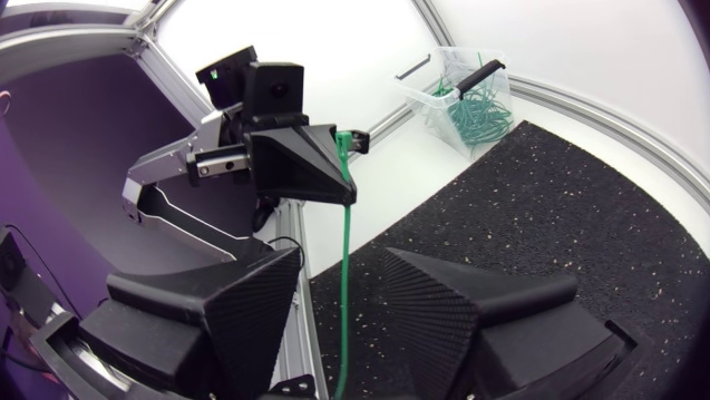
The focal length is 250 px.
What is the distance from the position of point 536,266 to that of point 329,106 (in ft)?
2.216

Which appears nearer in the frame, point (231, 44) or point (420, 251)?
point (420, 251)

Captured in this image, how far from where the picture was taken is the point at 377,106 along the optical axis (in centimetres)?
76.0

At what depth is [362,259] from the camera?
485 mm

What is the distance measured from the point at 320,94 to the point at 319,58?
0.110 metres

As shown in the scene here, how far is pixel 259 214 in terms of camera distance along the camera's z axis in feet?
2.886

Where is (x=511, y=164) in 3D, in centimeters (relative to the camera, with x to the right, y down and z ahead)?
(28.9, -6.2, 40.2)

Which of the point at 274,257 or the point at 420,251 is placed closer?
the point at 274,257

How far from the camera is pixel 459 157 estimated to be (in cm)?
52.1

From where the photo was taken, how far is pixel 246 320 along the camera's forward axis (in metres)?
0.058

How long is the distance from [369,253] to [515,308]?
45.0cm

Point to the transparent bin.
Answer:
[467, 105]

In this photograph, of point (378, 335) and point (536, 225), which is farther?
point (378, 335)

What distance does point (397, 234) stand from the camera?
0.472 meters

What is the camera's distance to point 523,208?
33.7 cm

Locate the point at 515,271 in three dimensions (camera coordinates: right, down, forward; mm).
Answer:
(221, 101, 289)

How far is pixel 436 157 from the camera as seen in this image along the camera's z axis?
0.569 metres

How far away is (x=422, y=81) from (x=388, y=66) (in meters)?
0.130
